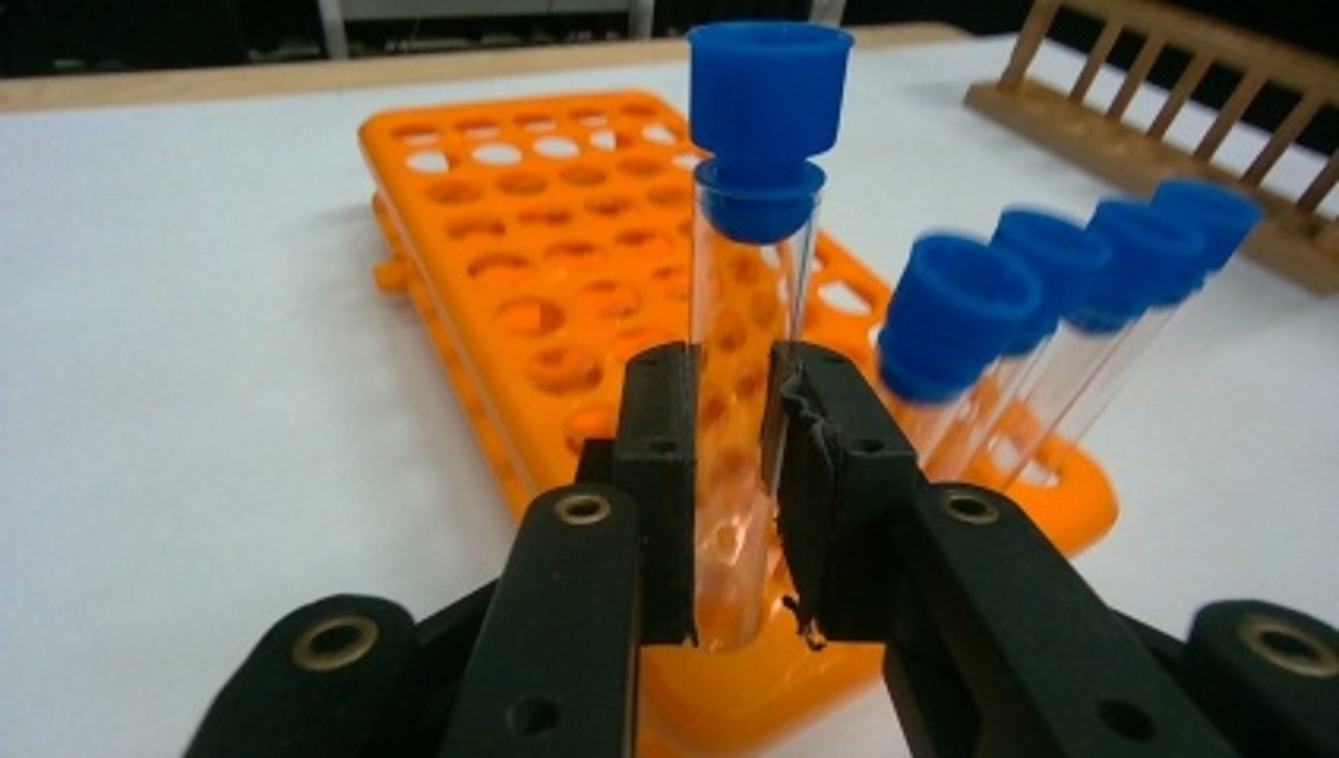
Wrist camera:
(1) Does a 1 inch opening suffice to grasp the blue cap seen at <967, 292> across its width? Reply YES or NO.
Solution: YES
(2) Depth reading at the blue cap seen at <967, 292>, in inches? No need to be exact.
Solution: 3 inches
